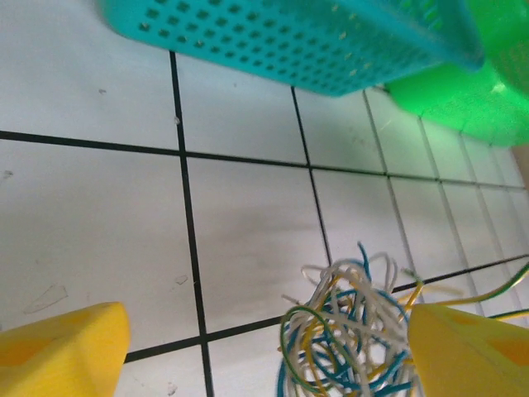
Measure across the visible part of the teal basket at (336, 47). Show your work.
Physical size ~ 21.0 cm
Edge pixels: (165, 47), (482, 47)
Apparent size = 482 - 165 = 317 px
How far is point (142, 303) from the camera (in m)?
0.151
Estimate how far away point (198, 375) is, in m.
0.155
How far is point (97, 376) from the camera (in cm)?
7.7
